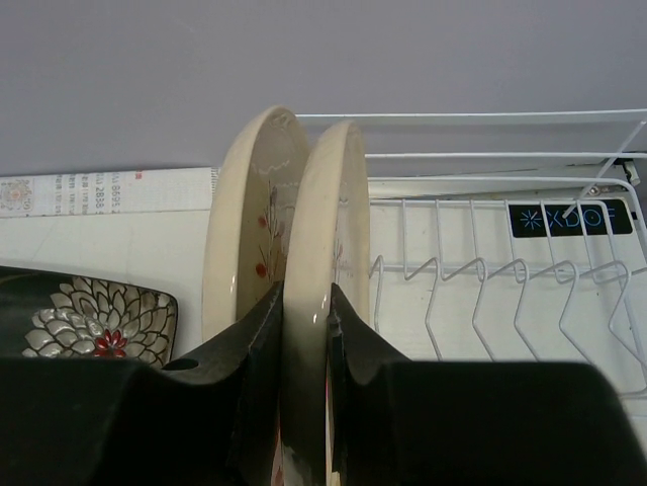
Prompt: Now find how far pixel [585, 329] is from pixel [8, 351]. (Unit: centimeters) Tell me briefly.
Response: Between pixel [8, 351] and pixel [585, 329], the distance is 46.4 cm.

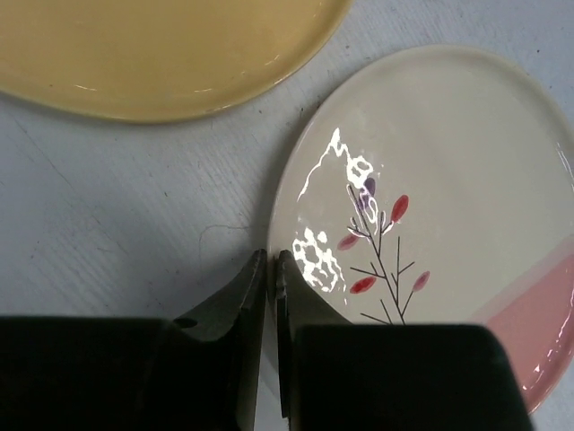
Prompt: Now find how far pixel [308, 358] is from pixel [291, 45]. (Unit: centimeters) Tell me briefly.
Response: Between pixel [291, 45] and pixel [308, 358], the distance is 15.0 cm.

